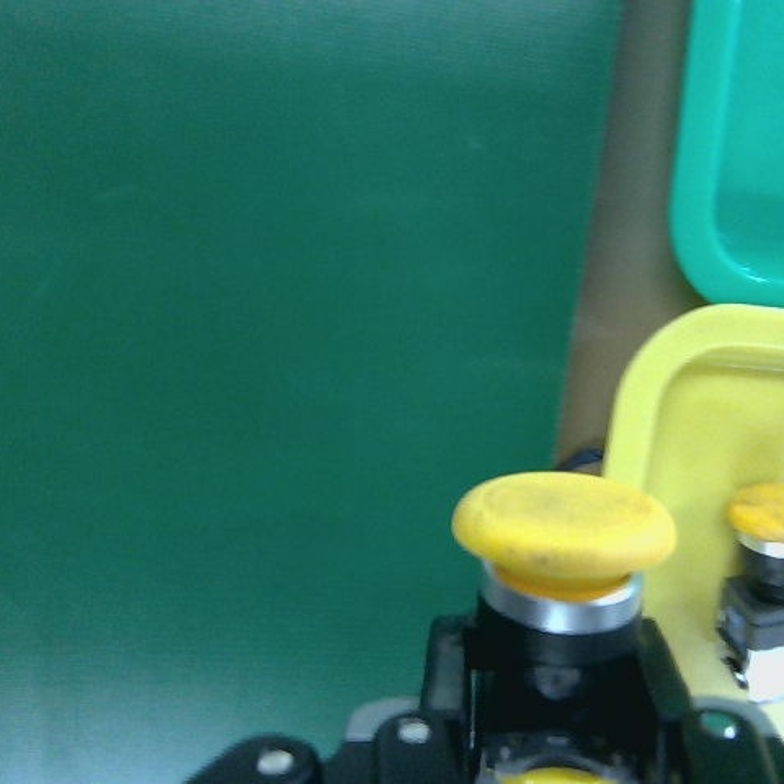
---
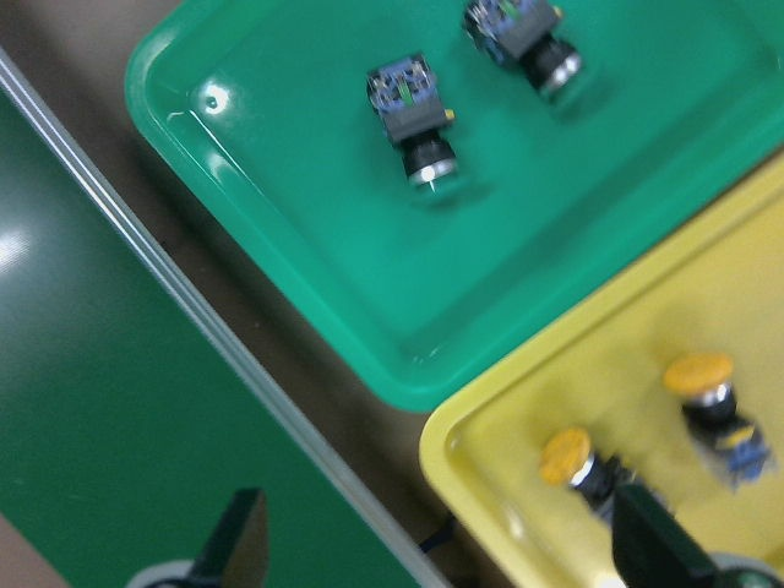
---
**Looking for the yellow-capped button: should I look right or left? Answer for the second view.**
right

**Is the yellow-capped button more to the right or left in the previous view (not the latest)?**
right

